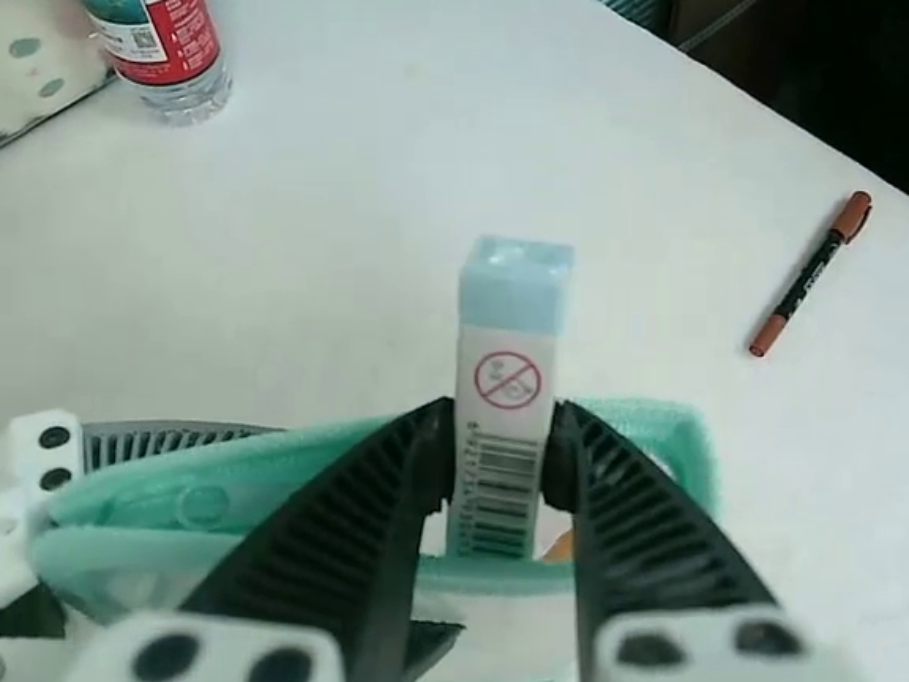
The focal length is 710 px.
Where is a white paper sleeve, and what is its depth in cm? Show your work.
Pixel: (508, 352)
Opposite edges: (457, 440), (545, 444)
Span in the image = √((545 − 457)² + (444 − 440)²) = 88 px
Real span ≈ 1.6 cm
Depth = focal length × real span ÷ span in the image = 710 × 1.6 ÷ 88 = 12.9 cm
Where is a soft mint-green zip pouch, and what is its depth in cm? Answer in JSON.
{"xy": [205, 502], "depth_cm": 14.5}
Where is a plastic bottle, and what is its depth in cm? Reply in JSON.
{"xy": [150, 21], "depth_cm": 38.4}
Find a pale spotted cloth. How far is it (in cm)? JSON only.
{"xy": [27, 54], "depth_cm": 40.7}
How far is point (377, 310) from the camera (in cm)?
38.1
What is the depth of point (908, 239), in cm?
43.1
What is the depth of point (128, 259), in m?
0.387
